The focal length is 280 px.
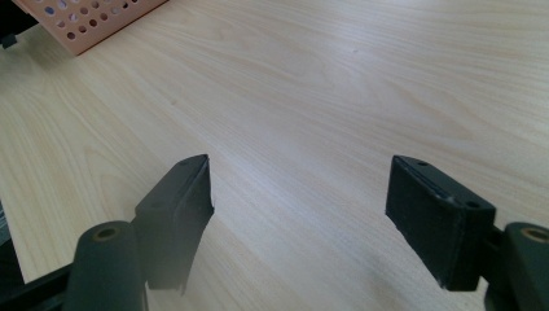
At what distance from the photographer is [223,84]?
0.25 metres

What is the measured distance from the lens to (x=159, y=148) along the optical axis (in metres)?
0.22

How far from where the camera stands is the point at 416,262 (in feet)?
0.43

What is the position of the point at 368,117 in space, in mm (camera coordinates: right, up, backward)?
(64, 26, -190)

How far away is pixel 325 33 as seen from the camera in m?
0.26

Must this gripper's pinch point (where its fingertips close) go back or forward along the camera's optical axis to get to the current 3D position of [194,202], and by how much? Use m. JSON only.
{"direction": "back", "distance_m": 0.029}

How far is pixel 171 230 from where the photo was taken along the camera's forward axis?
67 mm

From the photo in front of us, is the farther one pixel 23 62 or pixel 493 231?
pixel 23 62

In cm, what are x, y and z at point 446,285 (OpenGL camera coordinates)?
(4.4, -3.4, -7.2)

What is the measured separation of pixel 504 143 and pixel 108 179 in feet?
0.85

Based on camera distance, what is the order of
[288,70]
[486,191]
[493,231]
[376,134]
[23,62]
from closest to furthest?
[493,231] < [486,191] < [376,134] < [288,70] < [23,62]

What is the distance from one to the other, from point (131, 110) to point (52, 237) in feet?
0.39

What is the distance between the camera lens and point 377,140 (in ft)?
0.58

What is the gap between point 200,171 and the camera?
3.53 inches

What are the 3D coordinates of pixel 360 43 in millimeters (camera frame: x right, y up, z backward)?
(74, 95, -239)

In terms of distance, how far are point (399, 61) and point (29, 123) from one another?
35.2 centimetres

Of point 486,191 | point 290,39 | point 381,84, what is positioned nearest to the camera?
point 486,191

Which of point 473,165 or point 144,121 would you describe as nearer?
point 473,165

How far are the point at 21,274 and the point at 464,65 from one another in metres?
0.34

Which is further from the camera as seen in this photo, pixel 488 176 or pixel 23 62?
pixel 23 62

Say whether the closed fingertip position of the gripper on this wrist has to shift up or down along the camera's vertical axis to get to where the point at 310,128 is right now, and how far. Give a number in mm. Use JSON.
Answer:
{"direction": "up", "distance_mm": 25}

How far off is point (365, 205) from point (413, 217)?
0.07m

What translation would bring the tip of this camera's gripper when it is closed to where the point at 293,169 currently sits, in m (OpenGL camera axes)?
(0.003, -0.002, -0.066)

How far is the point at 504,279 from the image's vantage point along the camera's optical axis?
0.201 ft

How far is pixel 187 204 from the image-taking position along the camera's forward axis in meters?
0.08

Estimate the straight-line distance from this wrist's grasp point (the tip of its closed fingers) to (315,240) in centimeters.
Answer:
5.5

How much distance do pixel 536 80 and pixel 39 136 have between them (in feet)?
1.30
